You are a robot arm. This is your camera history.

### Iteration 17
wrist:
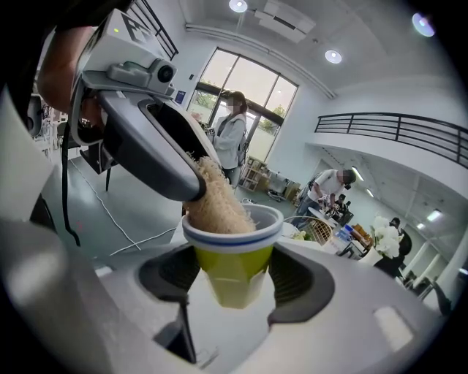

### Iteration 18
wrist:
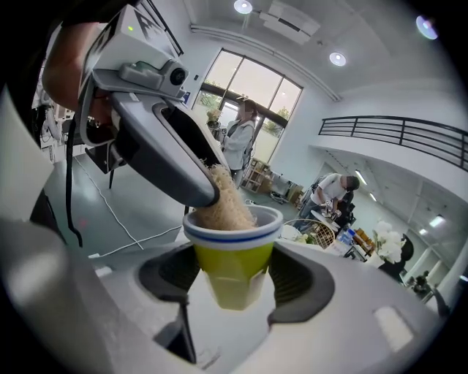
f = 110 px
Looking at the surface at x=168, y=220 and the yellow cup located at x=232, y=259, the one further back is the surface at x=168, y=220.
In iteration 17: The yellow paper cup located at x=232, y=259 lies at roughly 5 centimeters from the camera.
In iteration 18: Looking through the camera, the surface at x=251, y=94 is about 331 centimeters away.
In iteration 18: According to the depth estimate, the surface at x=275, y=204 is 320 centimeters from the camera.
